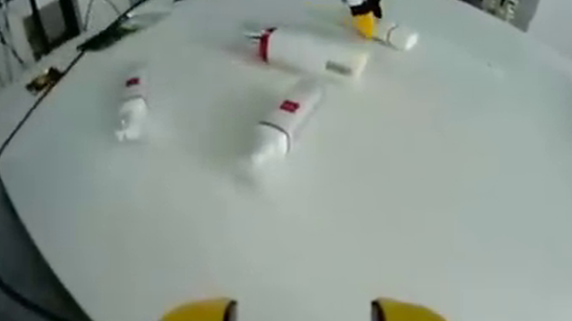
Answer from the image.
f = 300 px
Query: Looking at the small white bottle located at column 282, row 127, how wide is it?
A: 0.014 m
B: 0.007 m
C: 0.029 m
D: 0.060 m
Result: C
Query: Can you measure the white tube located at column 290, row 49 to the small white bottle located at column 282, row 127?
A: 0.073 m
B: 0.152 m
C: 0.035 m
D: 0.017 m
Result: B
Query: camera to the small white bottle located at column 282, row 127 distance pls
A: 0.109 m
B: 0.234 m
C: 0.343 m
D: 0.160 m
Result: B
